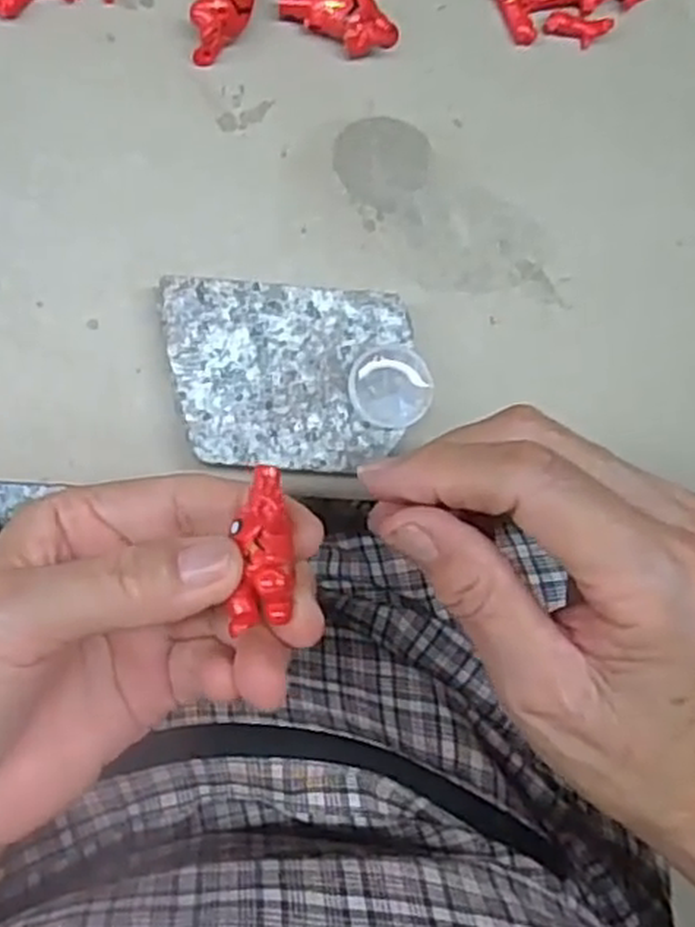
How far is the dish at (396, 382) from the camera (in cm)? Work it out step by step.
Endpoints: (390, 344), (390, 430)
Physical size ≈ 2.8 cm
Size in the image = 430 - 344 = 86 px
Focal length ≈ 830 px
Depth = focal length · physical size / size in the image = 830 · 2.8 / 86 = 27.0 cm
